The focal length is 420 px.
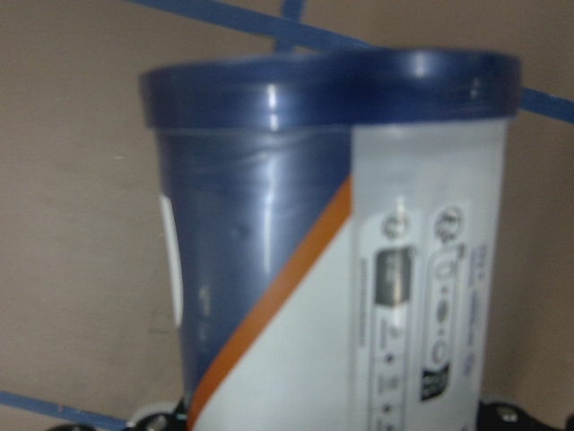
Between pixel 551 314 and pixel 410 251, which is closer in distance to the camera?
pixel 410 251

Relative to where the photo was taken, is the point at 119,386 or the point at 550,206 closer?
the point at 550,206

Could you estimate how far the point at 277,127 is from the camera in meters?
0.097

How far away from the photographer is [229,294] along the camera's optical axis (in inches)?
4.22

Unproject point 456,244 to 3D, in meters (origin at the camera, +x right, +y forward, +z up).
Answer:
(0.046, 0.114, -0.008)

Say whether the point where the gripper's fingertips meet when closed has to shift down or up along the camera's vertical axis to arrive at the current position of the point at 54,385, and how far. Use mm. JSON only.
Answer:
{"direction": "down", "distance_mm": 40}

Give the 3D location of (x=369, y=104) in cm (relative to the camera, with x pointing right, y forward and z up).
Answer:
(1.9, 9.8, 2.6)

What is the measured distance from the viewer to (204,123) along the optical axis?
0.345 ft

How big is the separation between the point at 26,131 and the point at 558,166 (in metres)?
0.264

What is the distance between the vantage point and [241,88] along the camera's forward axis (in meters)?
0.099

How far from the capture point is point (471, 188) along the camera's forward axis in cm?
11.6

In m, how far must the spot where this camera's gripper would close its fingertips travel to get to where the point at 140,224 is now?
0.118

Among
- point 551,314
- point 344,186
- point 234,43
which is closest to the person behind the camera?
point 344,186

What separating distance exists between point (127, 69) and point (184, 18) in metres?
0.036

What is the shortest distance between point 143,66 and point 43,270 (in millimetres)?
121

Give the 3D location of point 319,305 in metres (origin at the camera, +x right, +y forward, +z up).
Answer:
(0.008, 0.102, -0.022)

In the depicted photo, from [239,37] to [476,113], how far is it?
0.397 feet

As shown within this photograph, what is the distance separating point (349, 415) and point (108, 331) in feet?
0.564

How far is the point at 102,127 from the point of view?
204 mm

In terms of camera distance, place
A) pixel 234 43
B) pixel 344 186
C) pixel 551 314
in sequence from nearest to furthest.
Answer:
pixel 344 186 → pixel 234 43 → pixel 551 314

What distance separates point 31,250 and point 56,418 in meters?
0.106

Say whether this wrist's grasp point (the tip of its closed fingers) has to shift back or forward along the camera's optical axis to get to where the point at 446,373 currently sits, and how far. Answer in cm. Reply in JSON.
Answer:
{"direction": "back", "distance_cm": 4.5}

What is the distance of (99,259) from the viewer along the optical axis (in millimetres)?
221

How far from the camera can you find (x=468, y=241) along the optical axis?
118mm

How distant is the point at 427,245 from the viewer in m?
0.107

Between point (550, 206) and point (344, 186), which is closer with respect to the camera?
point (344, 186)

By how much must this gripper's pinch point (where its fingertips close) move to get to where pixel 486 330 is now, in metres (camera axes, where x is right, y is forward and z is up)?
(0.097, 0.068, -0.005)
